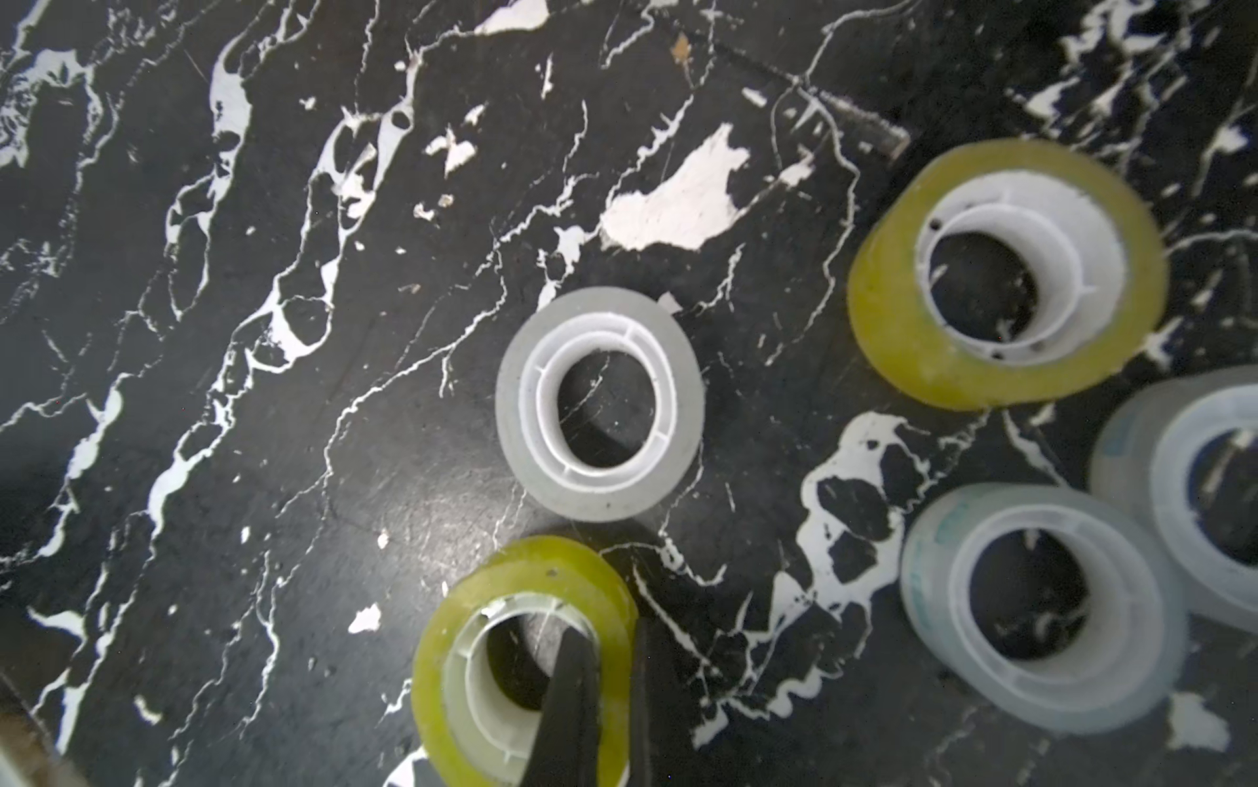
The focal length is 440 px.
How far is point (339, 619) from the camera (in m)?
0.118
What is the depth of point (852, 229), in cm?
10.9
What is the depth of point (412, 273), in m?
0.126
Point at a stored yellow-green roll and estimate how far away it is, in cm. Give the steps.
Location: (1024, 192)
Endpoints: (987, 141), (1023, 401)
Size in pixels = sqrt((1023 - 987)**2 + (401 - 141)**2) = 262 px
True size ~ 4.9 cm
Distance = focal length * true size / size in pixels = 440 * 4.9 / 262 = 8.2 cm
